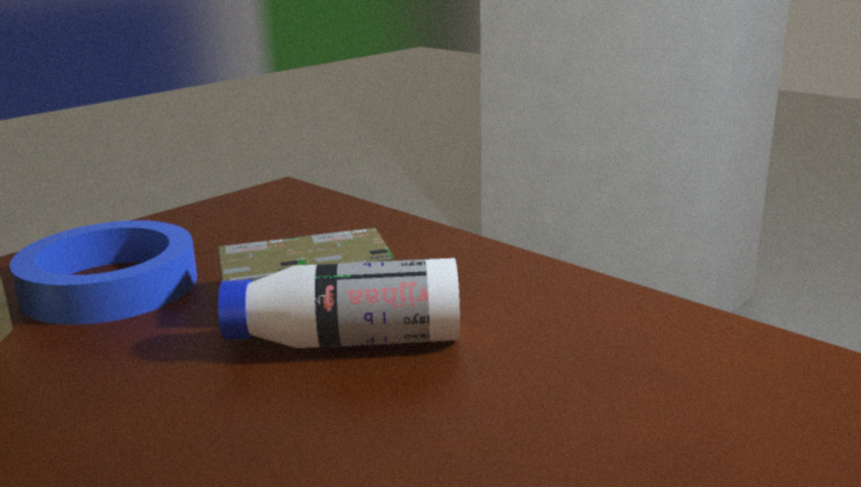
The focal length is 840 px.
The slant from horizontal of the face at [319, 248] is 0°.
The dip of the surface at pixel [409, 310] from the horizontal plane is 78°.
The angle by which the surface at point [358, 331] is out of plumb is 15°.
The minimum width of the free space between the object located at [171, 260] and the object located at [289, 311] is 6.1 centimetres.
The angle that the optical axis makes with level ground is 21°.
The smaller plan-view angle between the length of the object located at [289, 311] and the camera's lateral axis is 3°.
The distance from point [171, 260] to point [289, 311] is 11.4 centimetres.
